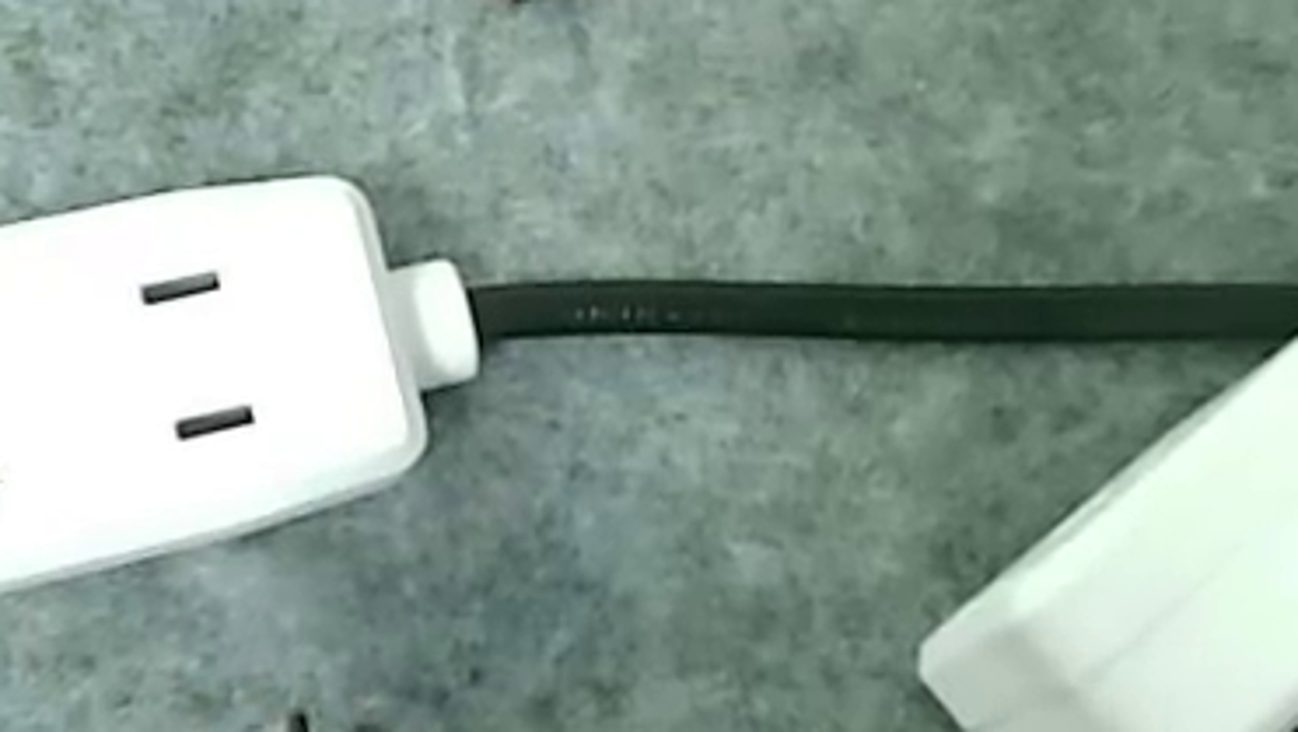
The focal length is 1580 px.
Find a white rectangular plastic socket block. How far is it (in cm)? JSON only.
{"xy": [1198, 611], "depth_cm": 12.0}
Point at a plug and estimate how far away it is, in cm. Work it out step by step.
Location: (138, 376)
Edge pixels: (110, 204), (189, 545)
Size in pixels = √((189 - 110)² + (545 - 204)²) = 350 px
Actual size ≈ 3.0 cm
Distance from the camera = focal length × actual size / size in pixels = 1580 × 3.0 / 350 = 13.5 cm
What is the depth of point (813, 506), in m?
0.15
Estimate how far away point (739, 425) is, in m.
0.15
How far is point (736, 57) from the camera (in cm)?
15.6
